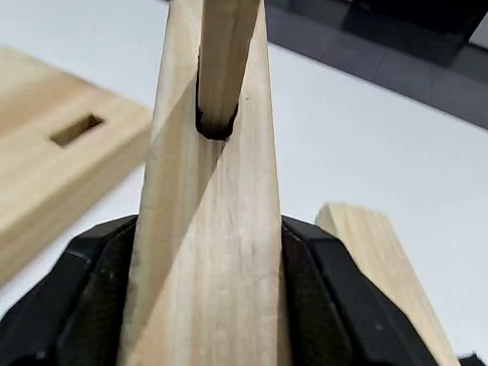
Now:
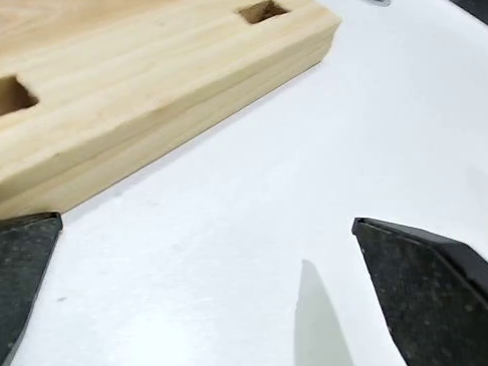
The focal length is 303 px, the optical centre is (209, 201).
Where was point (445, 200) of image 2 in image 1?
hidden
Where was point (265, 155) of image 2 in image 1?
hidden
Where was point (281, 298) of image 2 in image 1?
out of view
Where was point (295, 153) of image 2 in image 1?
hidden
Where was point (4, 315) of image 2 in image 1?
on the gripper
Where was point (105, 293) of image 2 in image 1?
out of view
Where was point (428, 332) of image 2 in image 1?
on the gripper
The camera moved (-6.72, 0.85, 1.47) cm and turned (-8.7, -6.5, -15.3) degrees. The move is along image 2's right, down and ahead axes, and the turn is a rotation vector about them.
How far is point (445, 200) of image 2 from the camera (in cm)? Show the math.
Same point in image 1: hidden, so can't triangulate
Depth ~ 16.0 cm
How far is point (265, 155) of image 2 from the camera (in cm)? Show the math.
Same point in image 1: hidden, so can't triangulate
Depth ~ 14.3 cm
